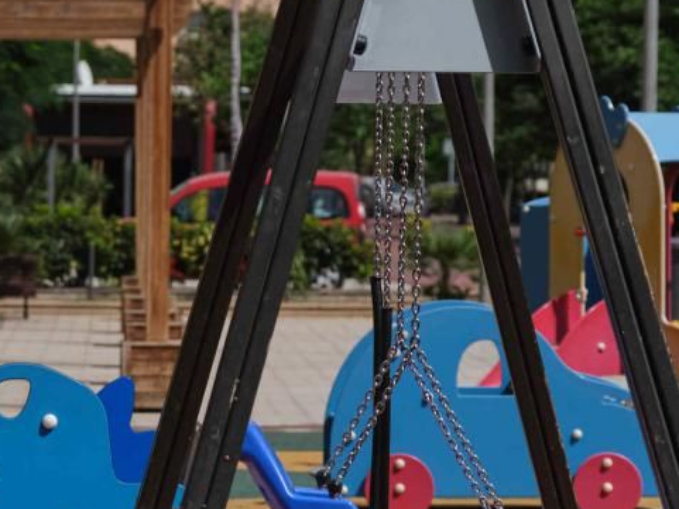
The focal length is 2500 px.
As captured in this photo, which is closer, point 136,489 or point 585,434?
point 136,489

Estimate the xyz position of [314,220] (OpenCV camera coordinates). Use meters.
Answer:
(-0.41, -0.54, 40.34)

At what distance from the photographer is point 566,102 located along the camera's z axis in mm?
6599

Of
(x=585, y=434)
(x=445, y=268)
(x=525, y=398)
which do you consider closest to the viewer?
(x=525, y=398)

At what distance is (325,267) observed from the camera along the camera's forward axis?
38.6m

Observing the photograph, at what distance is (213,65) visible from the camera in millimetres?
79583

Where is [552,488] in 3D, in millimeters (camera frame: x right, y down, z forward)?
(686, 755, 8110)

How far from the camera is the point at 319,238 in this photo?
126 ft

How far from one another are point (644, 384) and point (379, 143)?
2.36 meters

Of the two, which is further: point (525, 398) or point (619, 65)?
point (619, 65)

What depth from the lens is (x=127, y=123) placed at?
5704 centimetres

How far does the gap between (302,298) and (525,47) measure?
2890 cm

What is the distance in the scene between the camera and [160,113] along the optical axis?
20.6 meters

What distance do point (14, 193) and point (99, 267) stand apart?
4448 mm

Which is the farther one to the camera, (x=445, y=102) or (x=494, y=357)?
(x=494, y=357)

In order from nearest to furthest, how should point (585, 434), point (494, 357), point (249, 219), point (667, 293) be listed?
point (249, 219)
point (585, 434)
point (667, 293)
point (494, 357)

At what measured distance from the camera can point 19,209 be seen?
41255 mm

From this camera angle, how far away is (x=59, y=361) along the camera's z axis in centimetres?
2535

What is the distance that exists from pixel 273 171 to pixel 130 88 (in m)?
50.4

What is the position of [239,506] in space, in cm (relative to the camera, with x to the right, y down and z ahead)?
(-55, 139, 1379)

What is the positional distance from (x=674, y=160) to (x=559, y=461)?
9.38 metres

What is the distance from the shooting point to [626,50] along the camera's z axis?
218 feet

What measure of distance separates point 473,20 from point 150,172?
13923 millimetres
